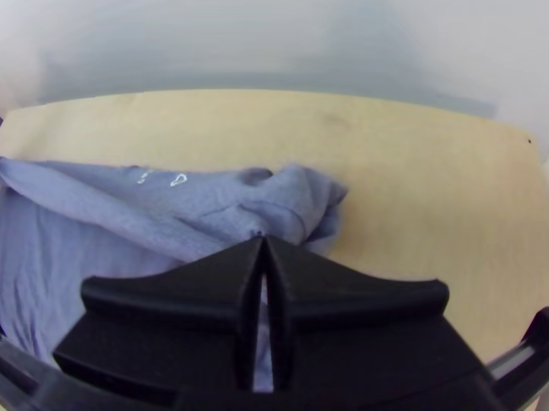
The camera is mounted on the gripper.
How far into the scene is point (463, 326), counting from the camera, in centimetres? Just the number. 17.3
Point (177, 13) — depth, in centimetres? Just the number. 30.6
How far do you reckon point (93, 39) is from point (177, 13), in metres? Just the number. 0.220
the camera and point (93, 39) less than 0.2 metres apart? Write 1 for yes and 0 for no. 0
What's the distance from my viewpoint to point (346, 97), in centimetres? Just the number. 27.6
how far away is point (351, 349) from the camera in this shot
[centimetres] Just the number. 3.7
